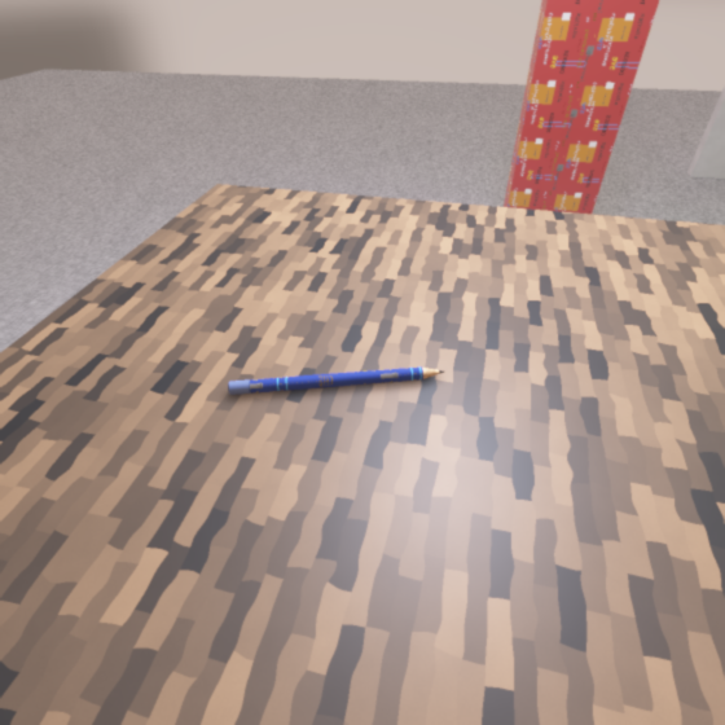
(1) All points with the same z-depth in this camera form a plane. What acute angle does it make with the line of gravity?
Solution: 41 deg.
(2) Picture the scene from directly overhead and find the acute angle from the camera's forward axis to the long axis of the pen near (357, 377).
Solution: 85 deg.
